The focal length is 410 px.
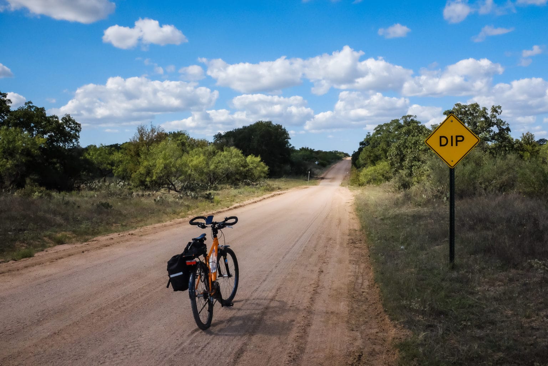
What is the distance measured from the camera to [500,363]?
4246mm

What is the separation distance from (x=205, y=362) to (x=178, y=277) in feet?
3.62

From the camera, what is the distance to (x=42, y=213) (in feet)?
44.7

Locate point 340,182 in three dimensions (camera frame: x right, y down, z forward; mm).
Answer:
(9138, -122, 55750)

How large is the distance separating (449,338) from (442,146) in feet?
14.4

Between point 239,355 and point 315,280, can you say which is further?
point 315,280

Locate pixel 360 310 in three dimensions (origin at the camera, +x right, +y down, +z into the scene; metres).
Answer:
(1.28, 1.89, 6.00)

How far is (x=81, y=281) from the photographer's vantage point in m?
7.21

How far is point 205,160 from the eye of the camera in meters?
35.9

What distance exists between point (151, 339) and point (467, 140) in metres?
6.75

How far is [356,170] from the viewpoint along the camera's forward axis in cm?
5447

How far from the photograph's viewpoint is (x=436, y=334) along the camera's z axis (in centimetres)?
499

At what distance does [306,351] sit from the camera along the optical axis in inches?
183

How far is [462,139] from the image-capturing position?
809cm

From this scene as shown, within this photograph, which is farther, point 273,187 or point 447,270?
point 273,187

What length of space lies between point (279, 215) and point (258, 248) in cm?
712

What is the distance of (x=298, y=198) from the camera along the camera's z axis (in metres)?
27.9

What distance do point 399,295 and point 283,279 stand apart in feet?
7.00

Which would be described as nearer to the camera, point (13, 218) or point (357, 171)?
point (13, 218)

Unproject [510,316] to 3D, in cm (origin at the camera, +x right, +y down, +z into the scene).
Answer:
(321, 181, 550)

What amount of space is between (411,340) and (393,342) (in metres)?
0.22

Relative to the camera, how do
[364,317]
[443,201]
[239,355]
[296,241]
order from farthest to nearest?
[443,201], [296,241], [364,317], [239,355]

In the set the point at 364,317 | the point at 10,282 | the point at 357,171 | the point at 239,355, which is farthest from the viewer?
the point at 357,171
